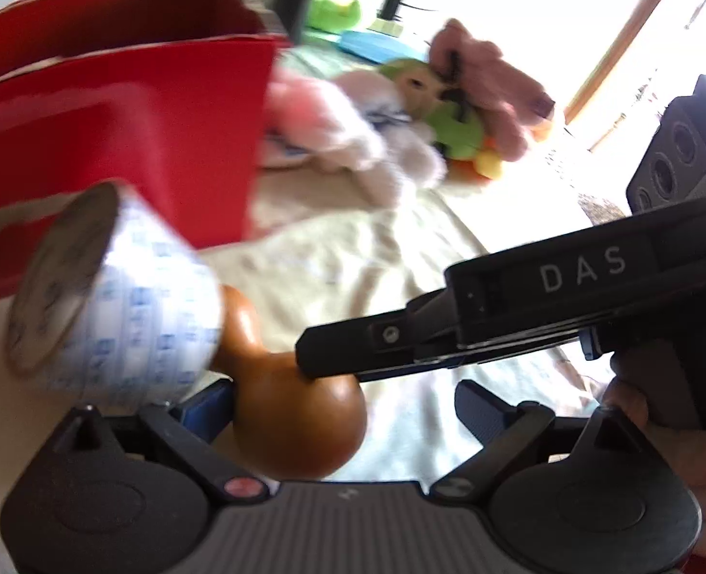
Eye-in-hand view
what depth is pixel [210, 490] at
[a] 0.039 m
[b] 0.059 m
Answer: [b] 0.059 m
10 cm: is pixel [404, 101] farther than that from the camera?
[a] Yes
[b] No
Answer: [a] Yes
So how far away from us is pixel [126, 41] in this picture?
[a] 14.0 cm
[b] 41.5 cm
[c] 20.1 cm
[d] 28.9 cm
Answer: [c] 20.1 cm
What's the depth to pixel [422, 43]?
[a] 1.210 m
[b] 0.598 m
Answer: [b] 0.598 m
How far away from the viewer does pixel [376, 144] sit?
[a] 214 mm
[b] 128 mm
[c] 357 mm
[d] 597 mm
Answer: [a] 214 mm
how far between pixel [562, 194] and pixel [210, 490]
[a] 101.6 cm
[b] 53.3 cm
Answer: [b] 53.3 cm
